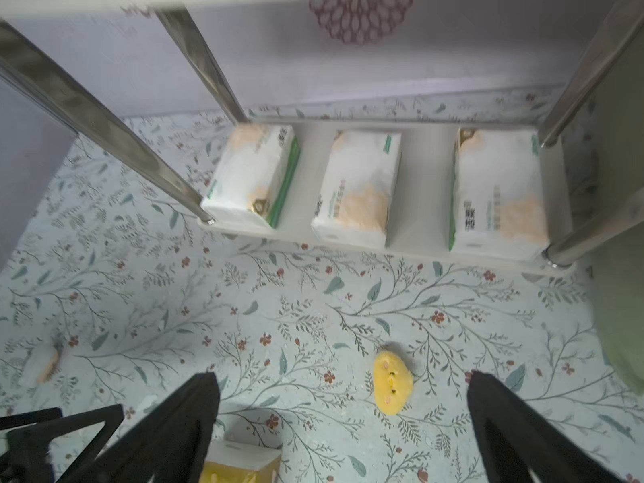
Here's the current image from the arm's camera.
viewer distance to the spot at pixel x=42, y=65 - 22.3 centimeters
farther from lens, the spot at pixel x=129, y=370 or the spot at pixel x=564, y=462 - The spot at pixel x=129, y=370
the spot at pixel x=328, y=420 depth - 34.8 centimeters
